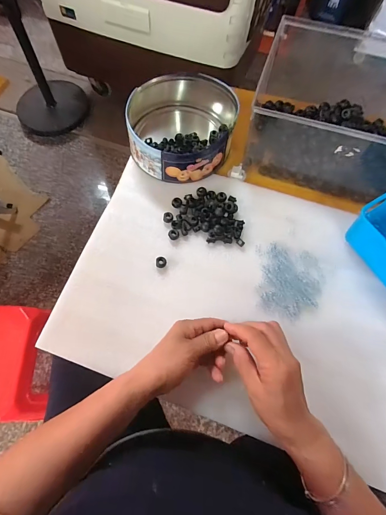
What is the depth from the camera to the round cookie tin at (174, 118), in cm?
50.0
